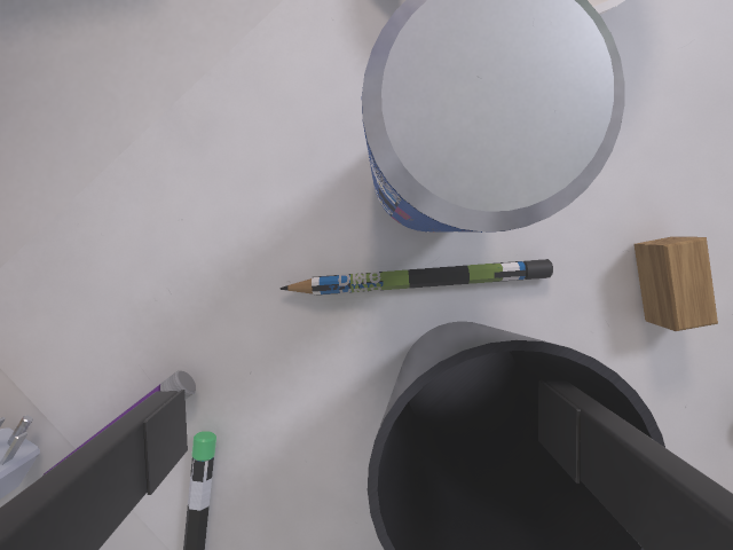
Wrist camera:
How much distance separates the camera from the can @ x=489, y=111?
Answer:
93 millimeters
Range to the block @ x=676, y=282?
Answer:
201 millimeters
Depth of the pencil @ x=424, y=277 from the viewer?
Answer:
222 millimeters
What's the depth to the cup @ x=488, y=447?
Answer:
223 millimeters
